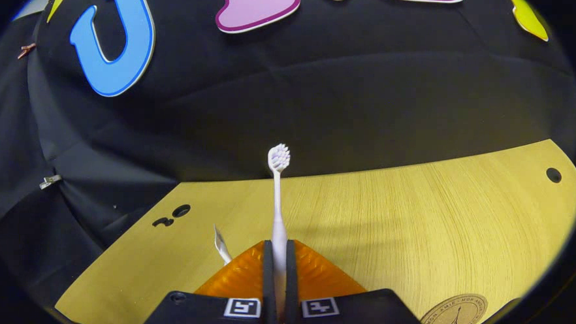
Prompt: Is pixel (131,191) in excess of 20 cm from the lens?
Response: yep

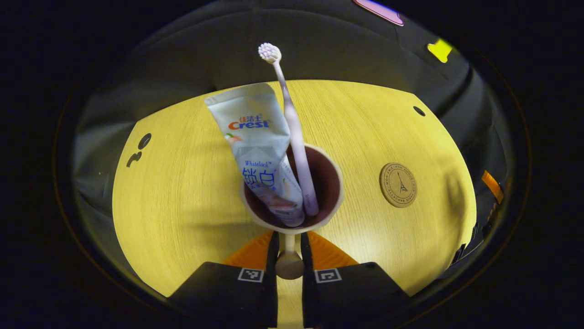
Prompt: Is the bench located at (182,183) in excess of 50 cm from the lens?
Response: nope

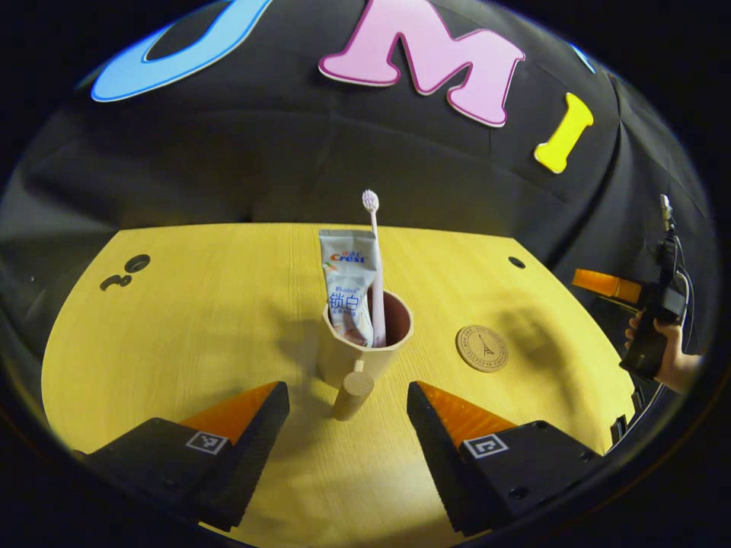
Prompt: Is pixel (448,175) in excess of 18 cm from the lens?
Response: yep

